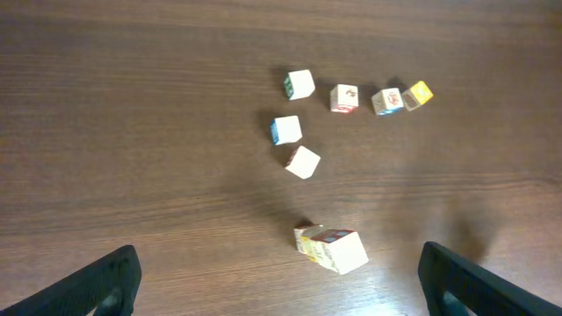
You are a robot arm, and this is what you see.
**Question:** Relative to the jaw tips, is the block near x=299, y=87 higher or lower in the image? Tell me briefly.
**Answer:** In the image, the block near x=299, y=87 appears higher than the jaw tips.

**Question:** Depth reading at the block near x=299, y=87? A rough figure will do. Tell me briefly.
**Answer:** It's about 386 millimeters away.

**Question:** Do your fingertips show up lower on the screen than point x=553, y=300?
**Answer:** No.

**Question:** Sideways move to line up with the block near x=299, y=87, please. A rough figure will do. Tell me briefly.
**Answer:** 24 millimeters to the right, approximately.

